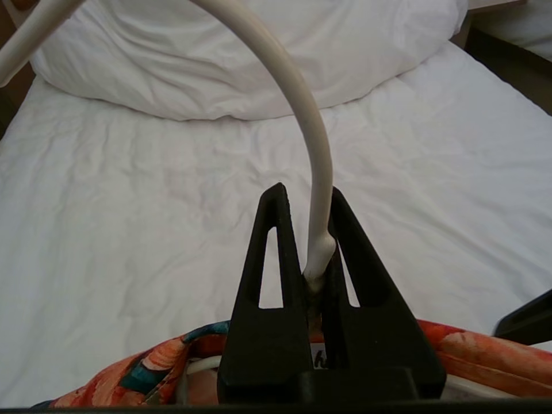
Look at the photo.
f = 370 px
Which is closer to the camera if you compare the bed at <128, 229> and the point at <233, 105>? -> The bed at <128, 229>
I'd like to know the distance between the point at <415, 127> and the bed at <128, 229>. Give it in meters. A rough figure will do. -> Roughly 0.58 m
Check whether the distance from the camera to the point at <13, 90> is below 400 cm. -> Yes
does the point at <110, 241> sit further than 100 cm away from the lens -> No
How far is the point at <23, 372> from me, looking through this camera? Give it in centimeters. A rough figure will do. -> Roughly 47 cm
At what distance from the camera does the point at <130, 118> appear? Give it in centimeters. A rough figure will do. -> Roughly 89 cm
